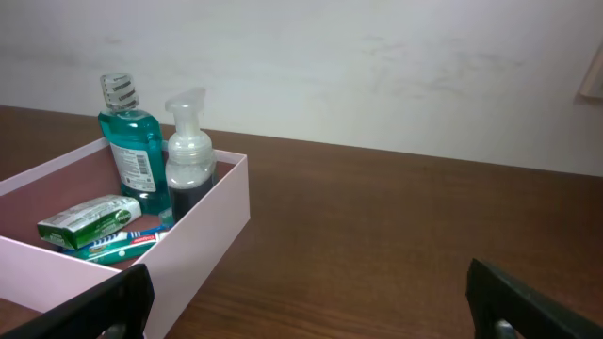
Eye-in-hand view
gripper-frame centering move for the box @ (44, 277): Left: 19 centimetres; down: 10 centimetres.
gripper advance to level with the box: 10 centimetres.
